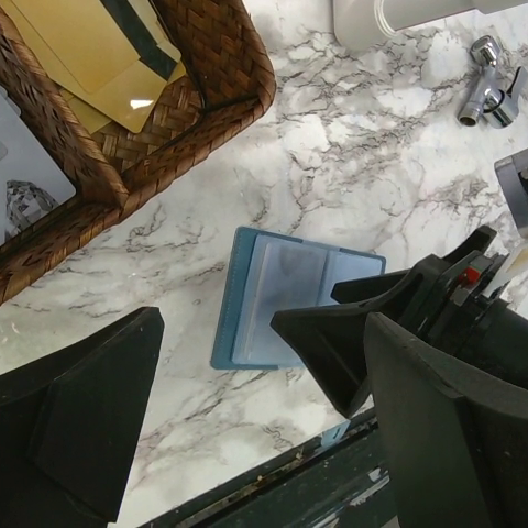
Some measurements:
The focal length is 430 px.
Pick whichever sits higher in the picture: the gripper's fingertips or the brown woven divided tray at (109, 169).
The brown woven divided tray at (109, 169).
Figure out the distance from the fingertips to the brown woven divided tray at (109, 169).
0.09 meters.
